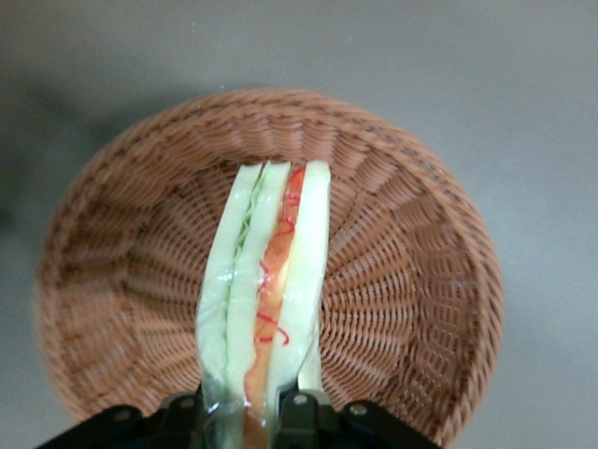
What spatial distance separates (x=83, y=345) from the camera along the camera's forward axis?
0.244 m

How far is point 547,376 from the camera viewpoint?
0.983 ft

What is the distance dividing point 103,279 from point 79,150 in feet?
0.307

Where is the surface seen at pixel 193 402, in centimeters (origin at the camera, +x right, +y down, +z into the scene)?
(-3.3, 5.3, 11.1)

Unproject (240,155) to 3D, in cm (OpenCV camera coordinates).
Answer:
(-4.0, -4.9, 24.0)

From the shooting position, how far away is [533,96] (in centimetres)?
25.5

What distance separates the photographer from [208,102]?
0.198 meters

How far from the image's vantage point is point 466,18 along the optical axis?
0.800 ft

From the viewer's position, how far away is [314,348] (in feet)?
0.461

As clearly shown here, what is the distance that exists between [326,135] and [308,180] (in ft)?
0.174

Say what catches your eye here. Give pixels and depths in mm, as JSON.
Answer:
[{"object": "basket", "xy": [392, 309], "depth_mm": 267}]

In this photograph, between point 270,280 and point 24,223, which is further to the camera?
point 24,223

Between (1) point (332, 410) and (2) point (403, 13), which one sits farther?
(2) point (403, 13)

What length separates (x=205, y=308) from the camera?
13.7cm

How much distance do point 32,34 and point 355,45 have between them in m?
0.217

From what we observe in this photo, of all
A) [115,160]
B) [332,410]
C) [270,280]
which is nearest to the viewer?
[332,410]

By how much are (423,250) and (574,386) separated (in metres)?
0.193

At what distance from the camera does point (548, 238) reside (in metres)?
0.276
